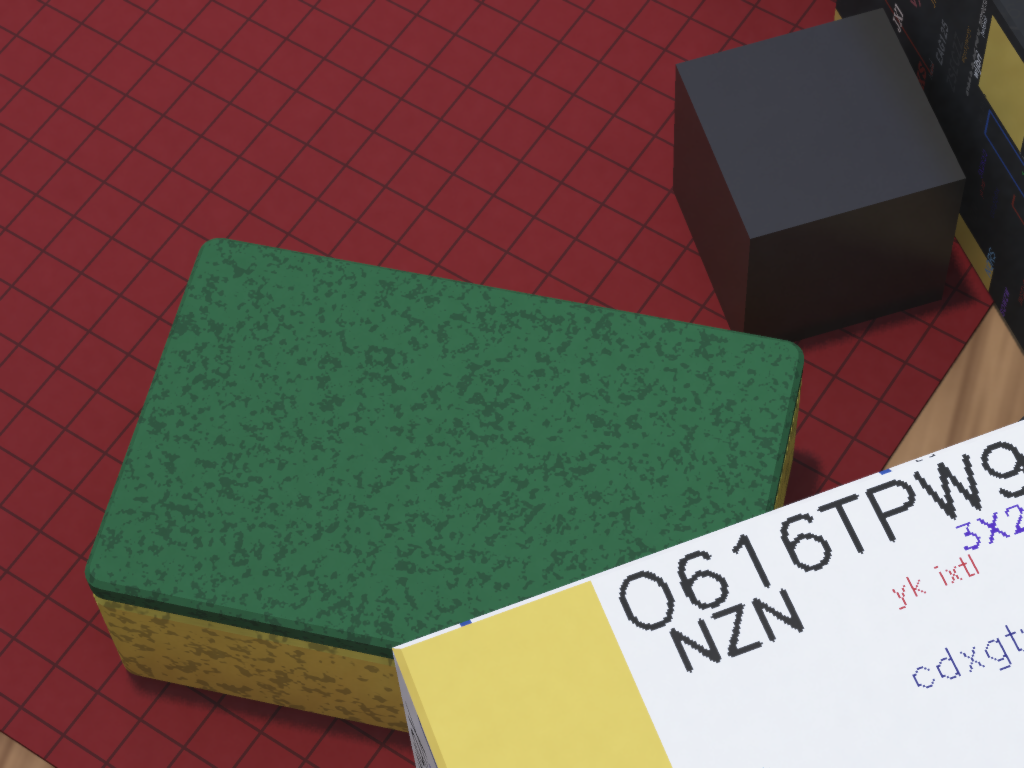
Determine the distance from the sponge at (409, 467) to the block at (815, 179). [mm] No need to be exact.
Answer: Around 89 mm, point to point.
How far is the spot at pixel (475, 522) from where the picture was taken, in mm? No need to be exact.
Answer: Its depth is about 409 mm.
Give the depth of the sponge at (409, 467) relative to the camera. [mm] No need to be exact.
Answer: Close to 415 mm.
How far apart are the spot at pixel (475, 522) and the spot at pixel (859, 149) in real space, point to point, in mm? No need to be exact.
Answer: That's roughly 98 mm.
Depth of the block at (815, 179) from the viewer, in mm? No need to be exact.
Answer: About 438 mm.
What is the range offset of the spot at pixel (262, 102) behind the spot at pixel (664, 367), in mm? No need to be exact.
Answer: The spot at pixel (262, 102) is 79 mm farther back.
Of the two, the spot at pixel (732, 615) and the spot at pixel (283, 567), which one is farther back?
Answer: The spot at pixel (283, 567) sits farther back.
Depth of the spot at pixel (859, 149) from the viewer, in mm? No need to be exact.
Answer: Approximately 441 mm.
